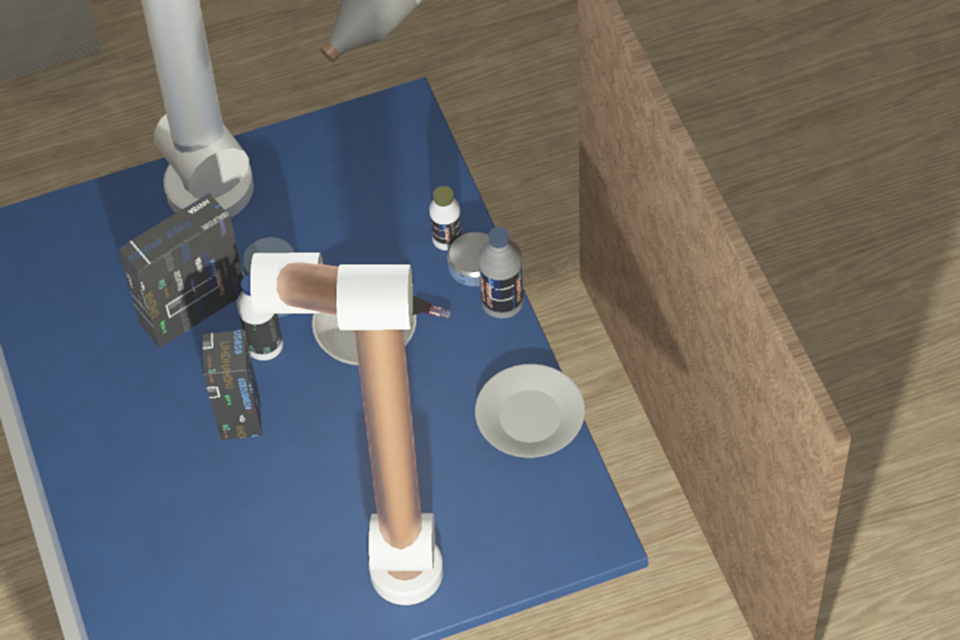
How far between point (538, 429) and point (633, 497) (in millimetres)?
817

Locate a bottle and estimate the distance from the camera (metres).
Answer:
[500, 275], 3.384 metres

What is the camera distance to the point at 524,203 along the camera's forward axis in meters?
4.519

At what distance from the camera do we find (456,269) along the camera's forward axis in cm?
349.3

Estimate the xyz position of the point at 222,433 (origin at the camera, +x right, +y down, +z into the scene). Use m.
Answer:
(-0.381, 0.168, 3.362)

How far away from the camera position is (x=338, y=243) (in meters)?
3.570

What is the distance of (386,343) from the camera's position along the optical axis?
109.80 inches

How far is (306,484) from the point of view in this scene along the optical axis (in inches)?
131.09

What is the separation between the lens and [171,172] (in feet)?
11.867

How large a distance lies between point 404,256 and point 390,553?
0.596m

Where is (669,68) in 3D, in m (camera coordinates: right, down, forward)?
(0.392, -0.520, 4.697)

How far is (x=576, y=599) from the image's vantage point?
13.218ft

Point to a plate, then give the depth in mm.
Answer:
(530,410), 3380 mm

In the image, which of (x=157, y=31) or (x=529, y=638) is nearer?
(x=157, y=31)

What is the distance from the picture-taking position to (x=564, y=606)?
13.196 ft

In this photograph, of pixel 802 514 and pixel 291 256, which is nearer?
pixel 291 256

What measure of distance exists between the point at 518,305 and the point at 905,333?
1127mm

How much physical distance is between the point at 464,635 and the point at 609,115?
951 mm

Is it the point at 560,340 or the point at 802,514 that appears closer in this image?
the point at 802,514
